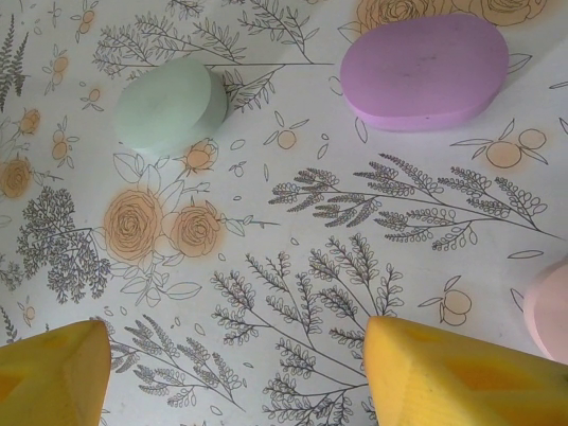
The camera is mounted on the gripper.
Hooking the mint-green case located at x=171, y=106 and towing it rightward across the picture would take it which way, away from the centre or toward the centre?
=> toward the centre
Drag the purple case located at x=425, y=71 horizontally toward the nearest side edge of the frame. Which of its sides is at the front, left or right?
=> right
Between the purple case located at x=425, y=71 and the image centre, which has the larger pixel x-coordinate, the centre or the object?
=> the object
